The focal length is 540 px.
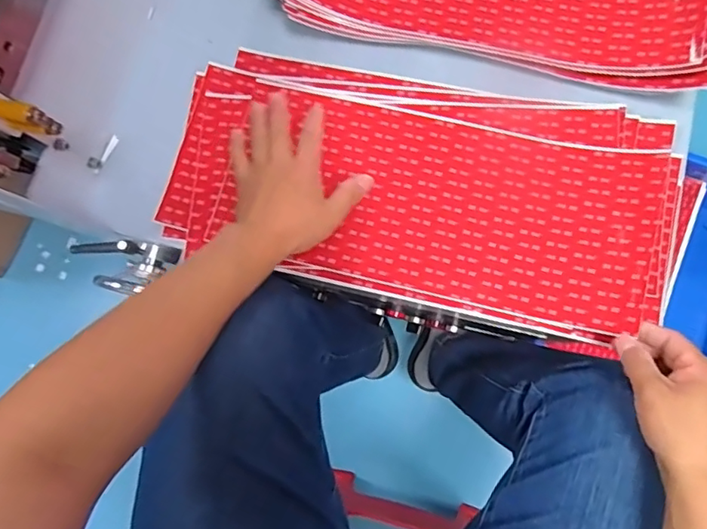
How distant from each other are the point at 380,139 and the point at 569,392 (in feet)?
1.026

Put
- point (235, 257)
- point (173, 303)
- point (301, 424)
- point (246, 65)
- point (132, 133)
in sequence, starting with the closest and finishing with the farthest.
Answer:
point (173, 303)
point (235, 257)
point (301, 424)
point (246, 65)
point (132, 133)

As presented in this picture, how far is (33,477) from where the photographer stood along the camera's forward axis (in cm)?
30.0

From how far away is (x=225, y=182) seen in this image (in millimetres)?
564

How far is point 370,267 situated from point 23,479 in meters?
0.315

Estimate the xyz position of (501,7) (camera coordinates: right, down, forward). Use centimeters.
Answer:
(15.2, -26.4, 52.9)

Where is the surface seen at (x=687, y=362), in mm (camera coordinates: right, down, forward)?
(269, 79, 409)

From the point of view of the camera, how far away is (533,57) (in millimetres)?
520

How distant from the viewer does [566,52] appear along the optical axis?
0.512m

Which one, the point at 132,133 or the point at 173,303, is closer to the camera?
the point at 173,303

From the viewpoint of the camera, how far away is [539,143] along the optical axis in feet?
1.716

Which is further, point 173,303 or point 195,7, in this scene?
point 195,7

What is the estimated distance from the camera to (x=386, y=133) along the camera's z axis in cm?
55.0

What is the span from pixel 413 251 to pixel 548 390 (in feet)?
0.640

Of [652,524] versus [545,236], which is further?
[545,236]

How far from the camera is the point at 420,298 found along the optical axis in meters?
0.527

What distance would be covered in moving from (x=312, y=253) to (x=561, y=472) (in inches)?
11.96

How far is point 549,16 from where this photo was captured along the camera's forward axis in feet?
1.707

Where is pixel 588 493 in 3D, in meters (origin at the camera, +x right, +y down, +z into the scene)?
(0.199, 0.193, 0.442)

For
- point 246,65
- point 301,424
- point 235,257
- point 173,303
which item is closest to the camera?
point 173,303

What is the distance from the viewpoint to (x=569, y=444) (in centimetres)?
46.9

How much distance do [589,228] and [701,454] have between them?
8.39 inches

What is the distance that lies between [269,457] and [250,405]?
0.150ft
